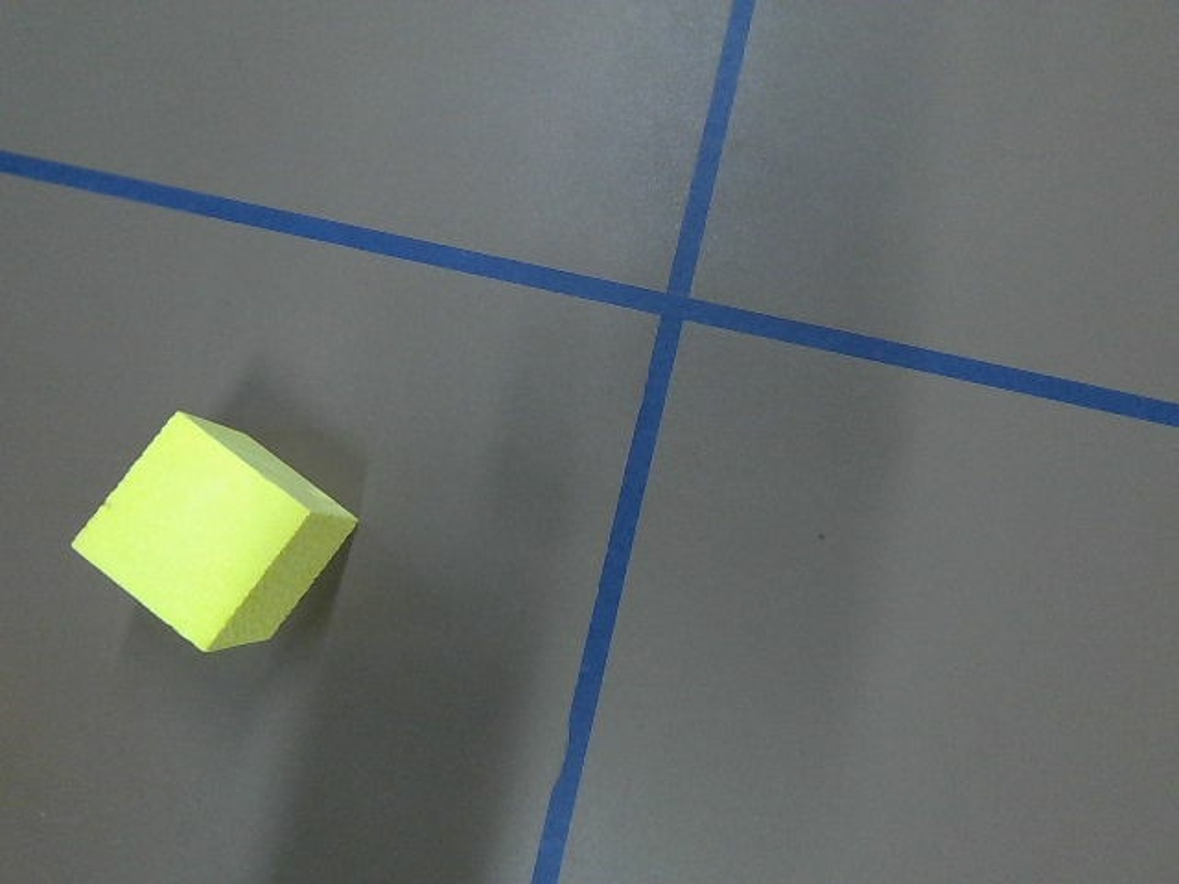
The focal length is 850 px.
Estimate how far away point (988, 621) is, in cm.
35.3
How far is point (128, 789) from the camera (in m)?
0.345
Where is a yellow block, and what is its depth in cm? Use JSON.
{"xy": [210, 529], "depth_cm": 29.6}
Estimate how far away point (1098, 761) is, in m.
0.346
